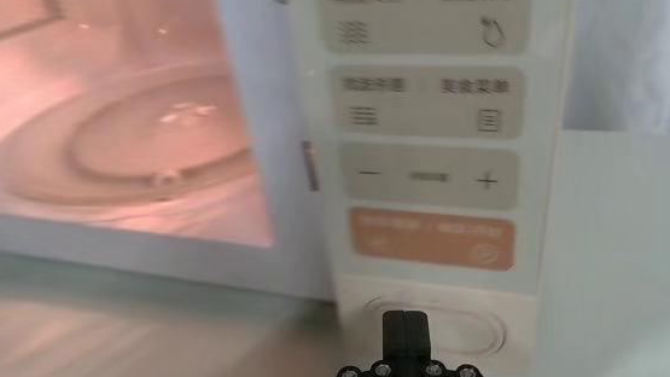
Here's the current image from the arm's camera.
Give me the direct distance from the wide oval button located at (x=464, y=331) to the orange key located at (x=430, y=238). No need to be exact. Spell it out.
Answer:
five centimetres
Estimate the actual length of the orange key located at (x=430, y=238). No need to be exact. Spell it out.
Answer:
six centimetres
